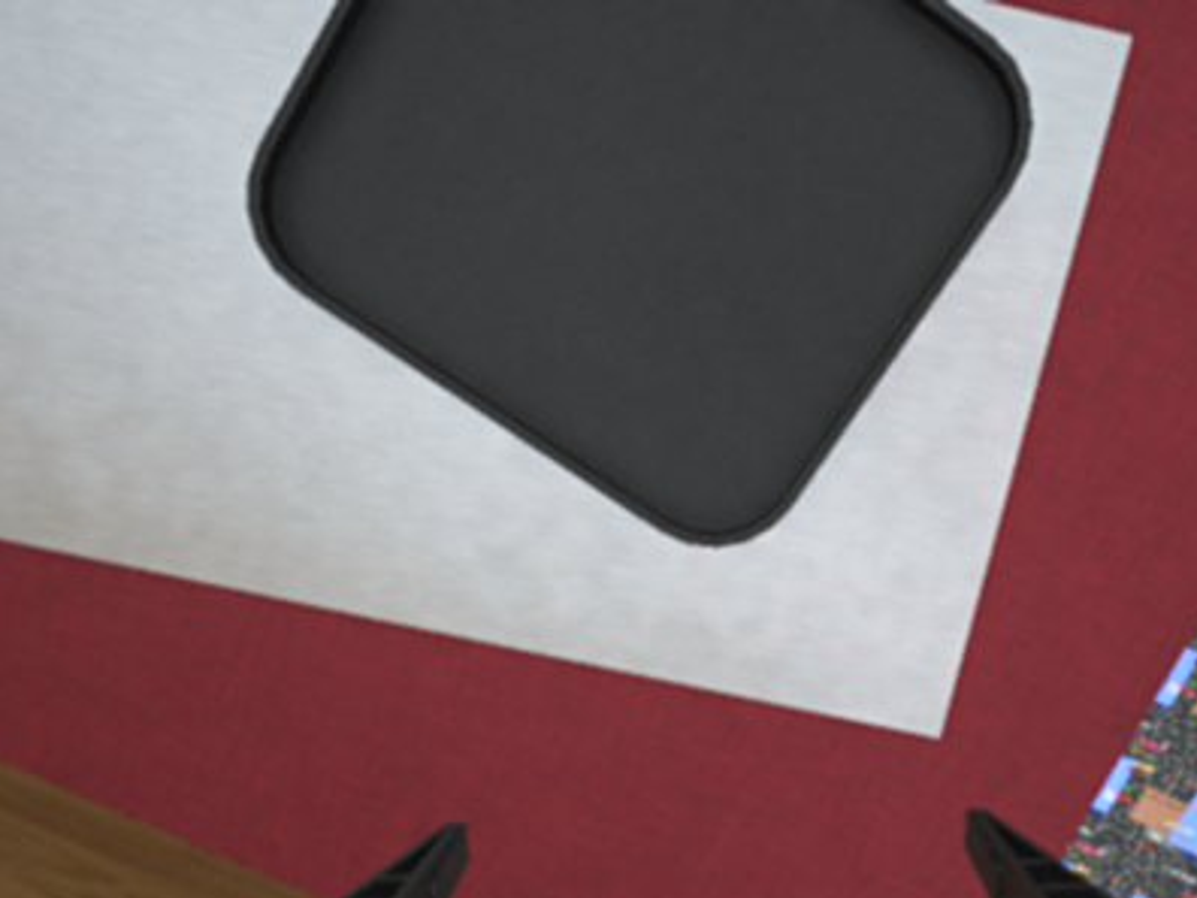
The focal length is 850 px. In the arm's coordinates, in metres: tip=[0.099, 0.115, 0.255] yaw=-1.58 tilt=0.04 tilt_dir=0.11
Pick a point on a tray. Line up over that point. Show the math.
Tray: at (645, 219)
Where the gripper would land: (724, 571)
Error right in the picture ≈ -0.033 m
Error up in the picture ≈ 0.176 m
Picture right, in the arm's axes = (cos(yaw), sin(yaw)) = (cos(-1.58), sin(-1.58)) = (-0.009, -1.000)
Picture up, in the arm's axes = (-sin(yaw), cos(yaw)) = (1.000, -0.009)
Move = error right * picture right + error up * picture up = -0.033 * (-0.009, -1.000) + 0.176 * (1.000, -0.009) = (0.176, 0.031) m
Target = tip + move = (0.099, 0.115) + (0.176, 0.031) = (0.275, 0.146) m
Distance to move = sqrt(0.176^2 + 0.031^2) = 0.179 m
Already lined up (within 0.02 m)? 0.179 >= 0.02, so no
